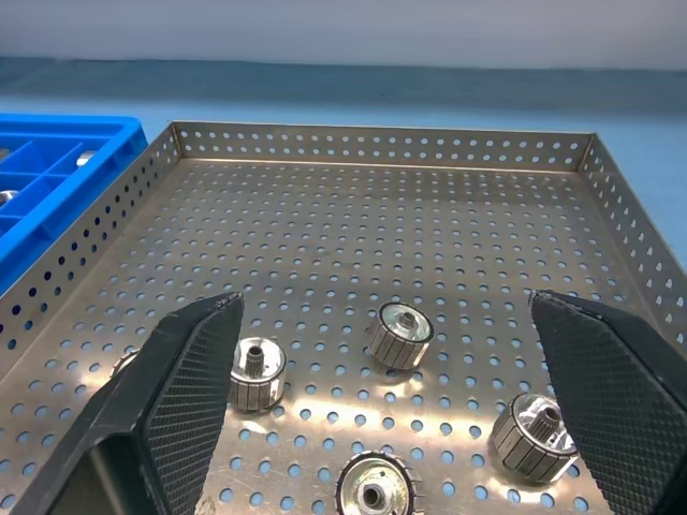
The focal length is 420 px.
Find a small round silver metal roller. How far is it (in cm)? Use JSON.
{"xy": [259, 370], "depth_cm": 23.1}
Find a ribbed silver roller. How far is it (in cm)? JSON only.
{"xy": [532, 444], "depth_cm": 19.4}
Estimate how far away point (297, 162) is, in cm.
43.3
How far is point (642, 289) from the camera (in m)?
0.291
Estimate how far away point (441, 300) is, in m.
0.296
